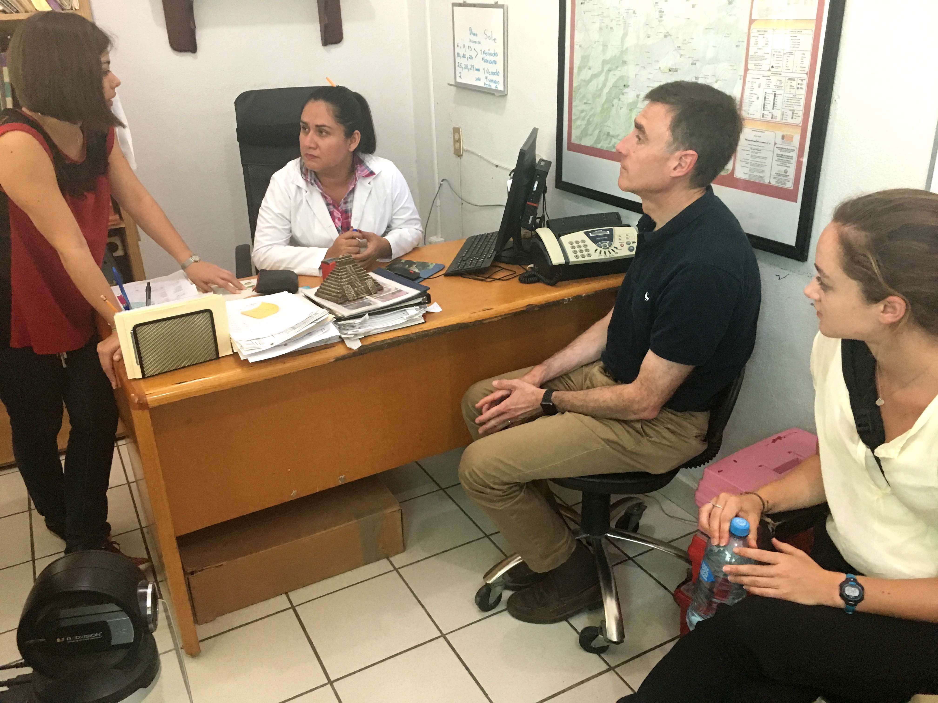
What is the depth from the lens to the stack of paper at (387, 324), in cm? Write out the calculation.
Edges: (340, 336), (441, 309)
Real size parallel to the image plane ≈ 24.2 cm
Size in pixels = √((441 - 340)² + (336 - 309)²) = 105 px
Focal length ≈ 730 px
Distance = focal length · real size / size in pixels = 730 · 24.2 / 105 = 168.2 cm
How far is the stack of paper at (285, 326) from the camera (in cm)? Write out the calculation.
Edges: (229, 333), (332, 315)
Real size parallel to the image plane ≈ 23.0 cm
Size in pixels = √((332 - 229)² + (333 - 315)²) = 105 px
Distance = focal length · real size / size in pixels = 730 · 23.0 / 105 = 159.9 cm
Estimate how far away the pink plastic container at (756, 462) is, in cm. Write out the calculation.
Edges: (695, 493), (817, 438)
Real size parallel to the image plane ≈ 30.3 cm
Size in pixels = √((817 - 695)² + (493 - 438)²) = 134 px
Distance = focal length · real size / size in pixels = 730 · 30.3 / 134 = 165.1 cm
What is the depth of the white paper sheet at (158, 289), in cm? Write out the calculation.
Edges: (118, 297), (191, 282)
Real size parallel to the image plane ≈ 18.8 cm
Size in pixels = √((191 - 118)² + (297 - 282)²) = 75 px
Distance = focal length · real size / size in pixels = 730 · 18.8 / 75 = 183.0 cm
